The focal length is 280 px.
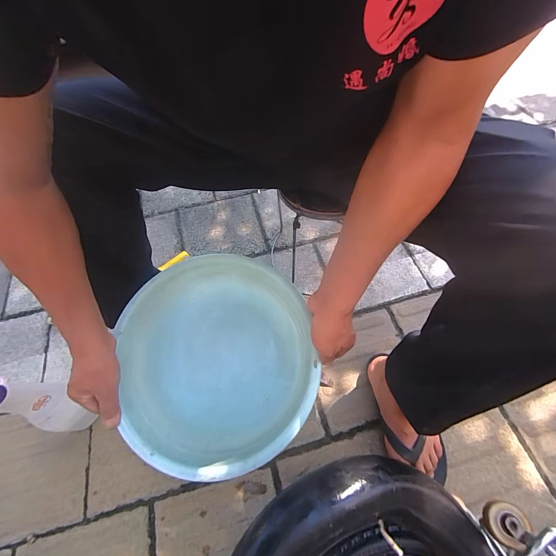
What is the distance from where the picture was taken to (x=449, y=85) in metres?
0.213

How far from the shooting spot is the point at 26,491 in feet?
1.817

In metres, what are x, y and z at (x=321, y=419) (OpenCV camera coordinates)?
(0.095, 0.307, 0.606)

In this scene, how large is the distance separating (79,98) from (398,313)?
741 mm

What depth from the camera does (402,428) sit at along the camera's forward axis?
0.528 meters

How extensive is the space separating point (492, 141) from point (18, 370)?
97.9 centimetres

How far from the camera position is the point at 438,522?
1.015 ft

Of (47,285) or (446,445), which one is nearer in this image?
(47,285)

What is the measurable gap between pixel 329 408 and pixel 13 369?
741mm

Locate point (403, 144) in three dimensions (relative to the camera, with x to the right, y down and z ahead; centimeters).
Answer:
(12.4, -13.2, 27.6)

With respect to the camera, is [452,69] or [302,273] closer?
[452,69]

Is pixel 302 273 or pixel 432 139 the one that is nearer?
pixel 432 139

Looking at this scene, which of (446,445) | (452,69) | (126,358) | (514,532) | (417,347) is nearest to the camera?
(452,69)

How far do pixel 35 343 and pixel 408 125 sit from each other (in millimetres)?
902

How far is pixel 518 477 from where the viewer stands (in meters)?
0.538

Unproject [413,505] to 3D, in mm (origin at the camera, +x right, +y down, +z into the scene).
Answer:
(147, 247, 304)

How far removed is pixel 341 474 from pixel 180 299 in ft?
1.402

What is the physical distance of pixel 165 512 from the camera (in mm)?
534

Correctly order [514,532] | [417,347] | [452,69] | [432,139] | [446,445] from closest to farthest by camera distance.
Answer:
[452,69] < [432,139] < [514,532] < [417,347] < [446,445]

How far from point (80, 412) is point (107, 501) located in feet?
0.580

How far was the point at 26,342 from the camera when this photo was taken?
0.698 m

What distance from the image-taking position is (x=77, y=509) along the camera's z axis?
0.538 meters

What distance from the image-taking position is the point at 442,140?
0.257 meters
